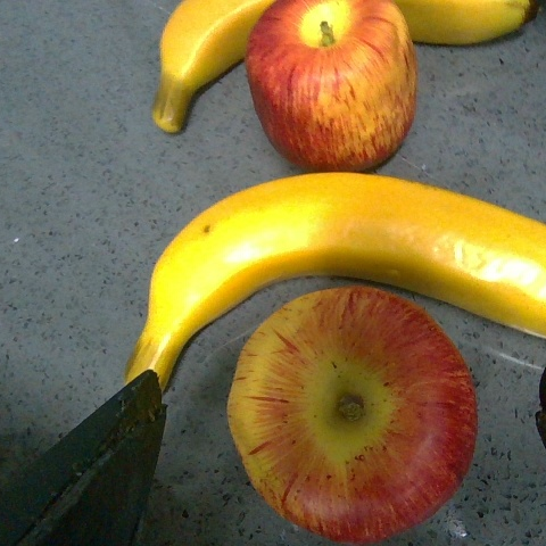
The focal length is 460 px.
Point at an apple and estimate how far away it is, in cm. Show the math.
Pixel: (352, 406)
Endpoints: (243, 460), (464, 365)
Size in the image = sqrt((464 - 243)^2 + (460 - 365)^2) = 241 px
True size: about 6.2 cm
Depth = focal length * true size / size in the image = 460 * 6.2 / 241 = 11.8 cm
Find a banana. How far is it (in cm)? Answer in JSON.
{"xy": [445, 245], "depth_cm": 15.6}
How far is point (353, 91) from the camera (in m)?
0.159
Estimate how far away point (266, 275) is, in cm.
17.8
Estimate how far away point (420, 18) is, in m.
0.223
